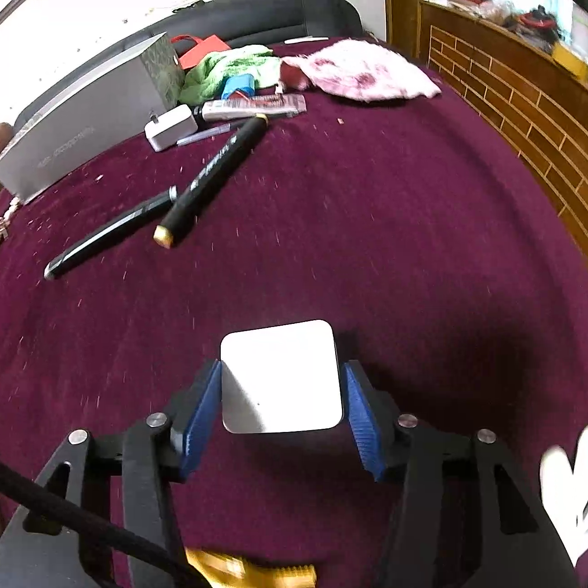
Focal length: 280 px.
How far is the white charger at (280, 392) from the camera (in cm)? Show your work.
Real size ~ 4.4 cm
Edge pixels: (274, 326), (284, 432)
Size in pixels = sqrt((284 - 274)**2 + (432 - 326)**2) = 106 px
Depth = focal length * real size / size in pixels = 280 * 4.4 / 106 = 11.6 cm
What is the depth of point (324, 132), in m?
0.205
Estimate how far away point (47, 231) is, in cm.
23.3
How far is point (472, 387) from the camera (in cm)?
11.3
